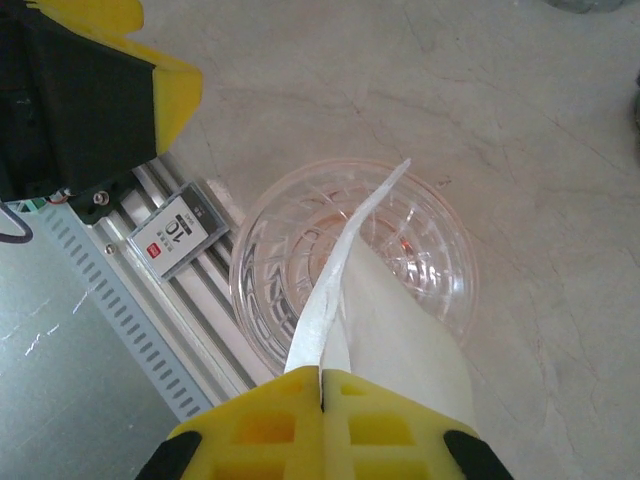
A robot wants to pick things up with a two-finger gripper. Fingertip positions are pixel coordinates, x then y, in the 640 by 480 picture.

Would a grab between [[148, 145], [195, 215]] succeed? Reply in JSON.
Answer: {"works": false, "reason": "finger_hits_object"}

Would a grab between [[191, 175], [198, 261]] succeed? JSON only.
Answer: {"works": false, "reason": "slips"}

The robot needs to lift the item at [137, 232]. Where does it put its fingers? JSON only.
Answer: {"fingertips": [[156, 193], [200, 270]]}

